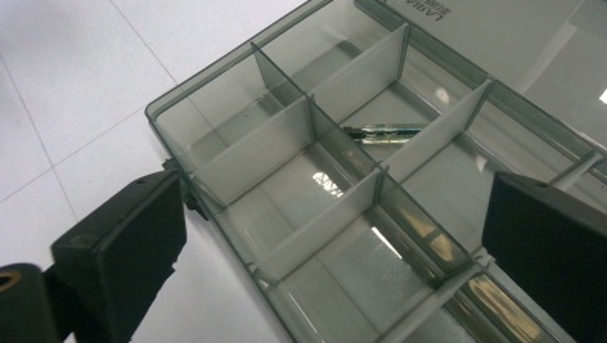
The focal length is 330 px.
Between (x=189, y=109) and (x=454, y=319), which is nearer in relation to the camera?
(x=454, y=319)

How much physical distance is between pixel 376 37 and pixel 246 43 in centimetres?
9.1

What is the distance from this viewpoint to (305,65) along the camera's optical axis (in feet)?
0.698

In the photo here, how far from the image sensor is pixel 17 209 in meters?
0.196

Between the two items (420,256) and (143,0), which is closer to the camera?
(420,256)

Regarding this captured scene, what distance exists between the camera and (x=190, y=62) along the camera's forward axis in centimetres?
22.7

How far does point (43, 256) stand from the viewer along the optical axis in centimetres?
18.1

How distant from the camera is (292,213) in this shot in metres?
0.171

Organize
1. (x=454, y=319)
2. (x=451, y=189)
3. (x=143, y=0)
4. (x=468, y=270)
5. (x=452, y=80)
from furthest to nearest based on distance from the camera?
(x=143, y=0), (x=452, y=80), (x=451, y=189), (x=454, y=319), (x=468, y=270)

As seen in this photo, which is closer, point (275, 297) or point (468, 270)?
point (468, 270)

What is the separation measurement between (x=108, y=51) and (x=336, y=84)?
18.6cm

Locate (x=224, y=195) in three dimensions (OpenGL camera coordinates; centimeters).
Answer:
(-4.0, -1.2, -16.7)

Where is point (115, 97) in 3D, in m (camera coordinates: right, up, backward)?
(-0.127, 0.050, -0.223)

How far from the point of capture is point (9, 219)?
0.634 ft

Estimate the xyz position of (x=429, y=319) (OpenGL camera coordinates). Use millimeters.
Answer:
(54, -63, -142)

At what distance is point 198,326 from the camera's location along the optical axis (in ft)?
0.510

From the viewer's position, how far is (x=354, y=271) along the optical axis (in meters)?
0.155

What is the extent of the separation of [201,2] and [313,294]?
226 mm

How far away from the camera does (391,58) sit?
6.87 inches

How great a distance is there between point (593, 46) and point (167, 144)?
9.47 inches

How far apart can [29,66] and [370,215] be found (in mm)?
270

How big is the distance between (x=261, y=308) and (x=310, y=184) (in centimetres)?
6.5

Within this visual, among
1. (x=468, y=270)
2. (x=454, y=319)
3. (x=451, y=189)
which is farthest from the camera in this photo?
(x=451, y=189)
